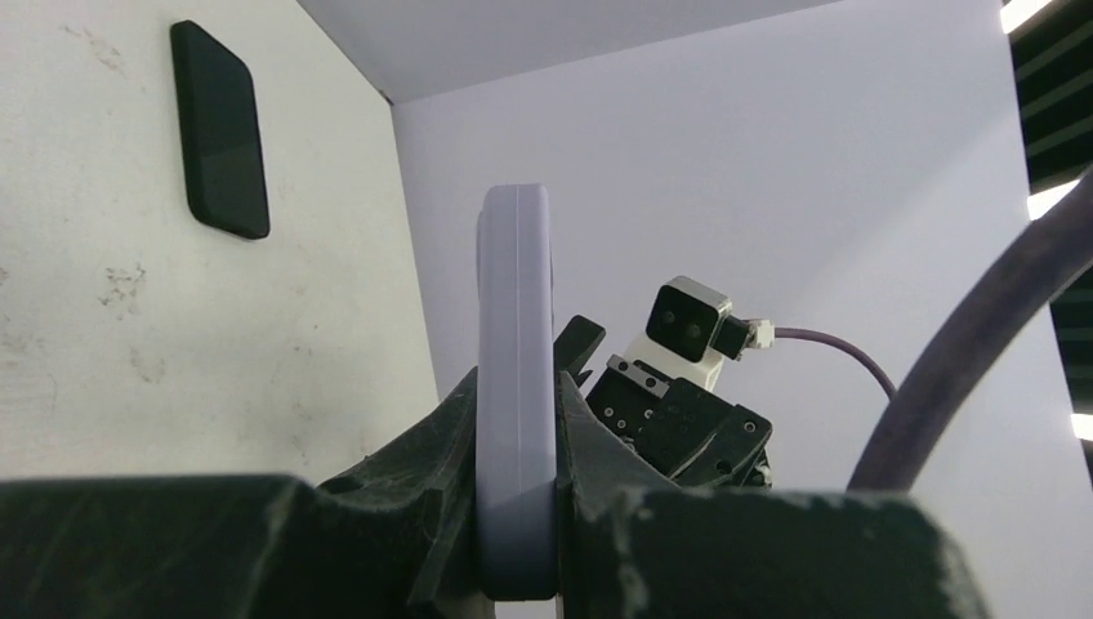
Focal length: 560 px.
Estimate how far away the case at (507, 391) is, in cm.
8.8
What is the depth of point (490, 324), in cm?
9.6
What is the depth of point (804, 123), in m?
0.83
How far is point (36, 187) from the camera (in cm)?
27.1
